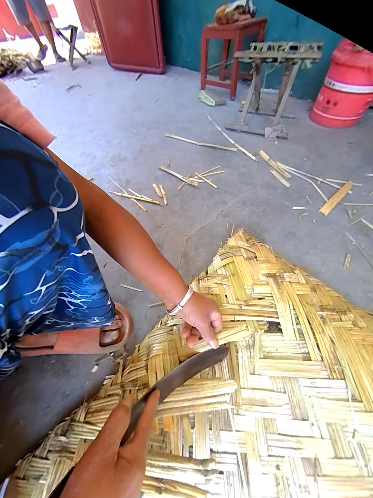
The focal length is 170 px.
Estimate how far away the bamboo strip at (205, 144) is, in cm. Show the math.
Endpoints: (164, 135), (237, 151)
Actual size ≈ 36.9 cm
Apparent size = sqrt((237 - 164)^2 + (151 - 135)^2) = 75 px
Distance from the camera = focal length * actual size / apparent size = 170 * 36.9 / 75 = 83.6 cm
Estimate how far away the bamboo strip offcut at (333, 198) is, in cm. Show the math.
Endpoints: (351, 181), (321, 214)
Actual size ≈ 15.3 cm
Apparent size = sqrt((351 - 321)^2 + (214 - 181)^2) = 45 px
Distance from the camera = focal length * actual size / apparent size = 170 * 15.3 / 45 = 57.8 cm
